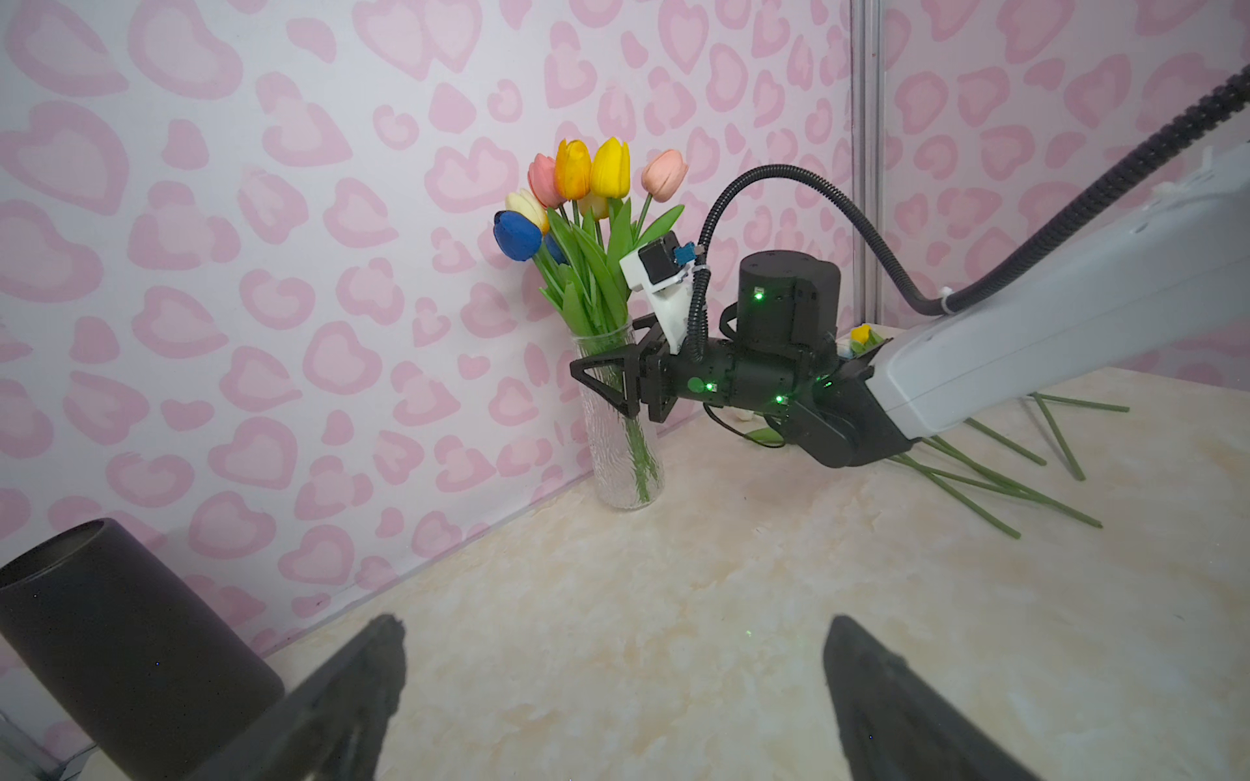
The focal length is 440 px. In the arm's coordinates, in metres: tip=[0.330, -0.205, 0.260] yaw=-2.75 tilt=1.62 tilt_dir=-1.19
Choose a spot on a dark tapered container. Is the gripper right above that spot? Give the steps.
Dark tapered container: pixel (122, 635)
Spot straight below the gripper: below the image
Offset right in the image: about -0.378 m
Offset up in the image: about 0.158 m
Image right, in the arm's axes = (cos(yaw), sin(yaw)) = (cos(-2.75), sin(-2.75)) = (-0.924, -0.382)
Image up, in the arm's axes = (-sin(yaw), cos(yaw)) = (0.382, -0.924)
Move = offset right * image right + offset up * image up = -0.378 * (-0.924, -0.382) + 0.158 * (0.382, -0.924) = (0.410, -0.002) m
Target = tip + move = (0.330, -0.205) + (0.410, -0.002) = (0.740, -0.207) m
Distance to move = sqrt(0.410^2 + (-0.002)^2) = 0.410 m
Lined up (within 0.02 m)? 0.410 >= 0.02, so no
